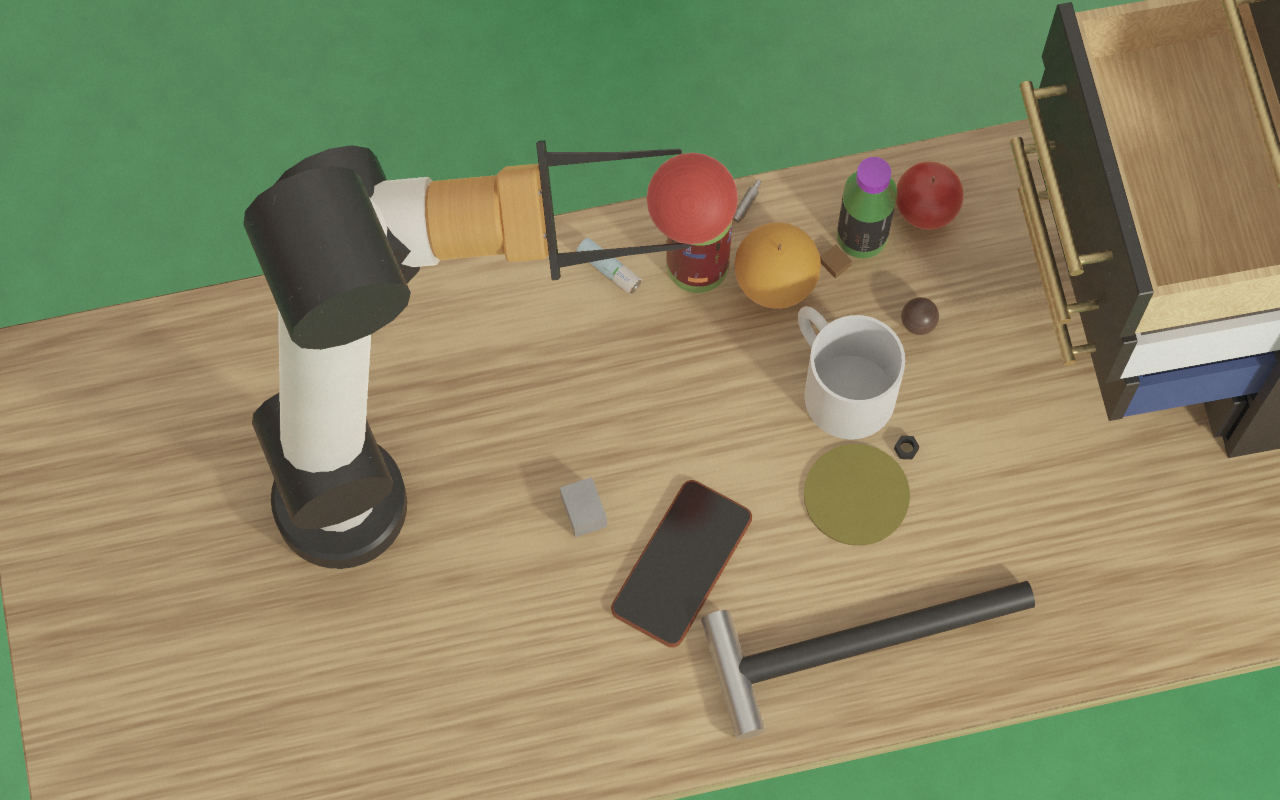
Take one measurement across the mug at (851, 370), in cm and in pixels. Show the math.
Real span ≈ 11.3 cm
Opposite edges: (851, 315), (851, 438)
Apparent span = 438 − 315 = 123 px
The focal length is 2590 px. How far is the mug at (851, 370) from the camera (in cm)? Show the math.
Distance = focal length × real span ÷ apparent span = 2590 × 11.3 ÷ 123 = 237.9 cm
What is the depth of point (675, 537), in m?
2.298
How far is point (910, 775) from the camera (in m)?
3.003
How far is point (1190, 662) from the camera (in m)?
2.265
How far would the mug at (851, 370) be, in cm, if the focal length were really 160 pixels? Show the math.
Distance = focal length × real span ÷ apparent span = 160 × 11.3 ÷ 123 = 14.7 cm
